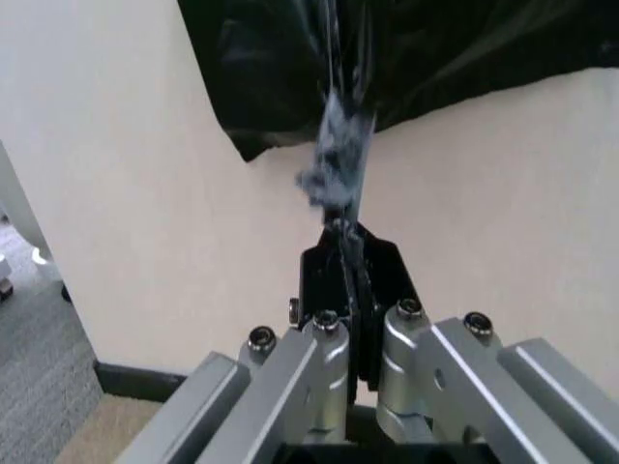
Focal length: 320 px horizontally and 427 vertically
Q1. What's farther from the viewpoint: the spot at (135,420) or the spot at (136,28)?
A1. the spot at (135,420)

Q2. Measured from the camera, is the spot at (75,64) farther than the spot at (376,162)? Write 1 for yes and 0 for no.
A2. 1

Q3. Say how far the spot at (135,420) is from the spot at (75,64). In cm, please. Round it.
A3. 42 centimetres

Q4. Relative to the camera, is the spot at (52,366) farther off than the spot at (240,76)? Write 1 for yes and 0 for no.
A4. 1

